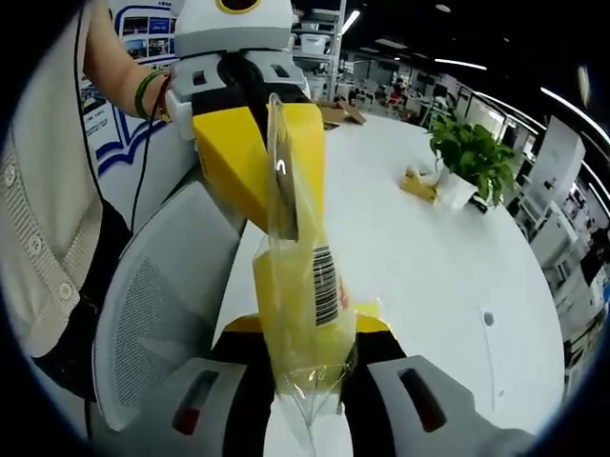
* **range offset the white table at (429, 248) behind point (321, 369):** 389 mm
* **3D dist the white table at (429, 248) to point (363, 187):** 284 mm
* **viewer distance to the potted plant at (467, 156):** 406 mm
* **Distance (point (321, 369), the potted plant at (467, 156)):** 616 mm
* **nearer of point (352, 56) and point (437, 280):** point (437, 280)
